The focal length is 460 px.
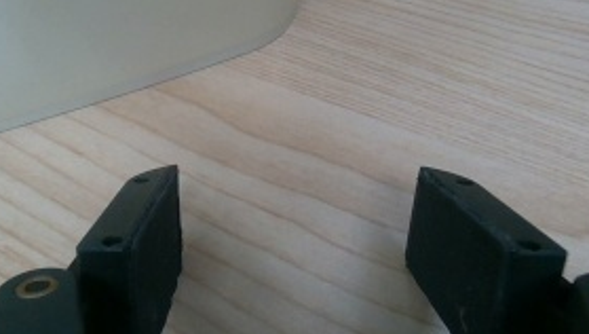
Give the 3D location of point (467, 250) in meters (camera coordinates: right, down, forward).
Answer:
(0.028, 0.014, 0.077)

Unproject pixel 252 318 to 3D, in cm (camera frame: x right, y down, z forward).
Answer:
(-1.0, 3.4, 10.1)

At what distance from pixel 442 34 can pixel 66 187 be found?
122 millimetres

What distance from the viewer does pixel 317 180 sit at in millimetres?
121

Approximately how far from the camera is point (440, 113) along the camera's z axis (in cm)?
13.5

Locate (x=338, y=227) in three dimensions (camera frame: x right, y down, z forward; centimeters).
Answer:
(1.1, 1.5, 11.4)

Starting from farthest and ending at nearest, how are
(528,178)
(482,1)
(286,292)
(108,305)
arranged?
(482,1)
(528,178)
(286,292)
(108,305)

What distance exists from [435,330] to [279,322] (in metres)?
0.034

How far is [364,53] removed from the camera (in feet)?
0.479

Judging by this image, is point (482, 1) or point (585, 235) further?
point (482, 1)

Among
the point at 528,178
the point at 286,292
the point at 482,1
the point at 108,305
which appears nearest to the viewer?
the point at 108,305

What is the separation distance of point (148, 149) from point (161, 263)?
0.175 ft

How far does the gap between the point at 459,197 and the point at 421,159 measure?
0.045 m

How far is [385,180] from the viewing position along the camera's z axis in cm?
12.2

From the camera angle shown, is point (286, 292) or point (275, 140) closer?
point (286, 292)

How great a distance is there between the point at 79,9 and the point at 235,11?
0.139 feet

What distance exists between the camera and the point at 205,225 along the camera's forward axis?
0.369 feet

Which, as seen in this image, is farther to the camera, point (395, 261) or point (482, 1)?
point (482, 1)

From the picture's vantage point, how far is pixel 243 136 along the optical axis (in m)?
0.127

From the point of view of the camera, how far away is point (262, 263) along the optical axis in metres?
0.108

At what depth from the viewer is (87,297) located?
63 mm

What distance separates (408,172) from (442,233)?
41mm

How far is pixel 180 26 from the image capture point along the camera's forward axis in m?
0.123
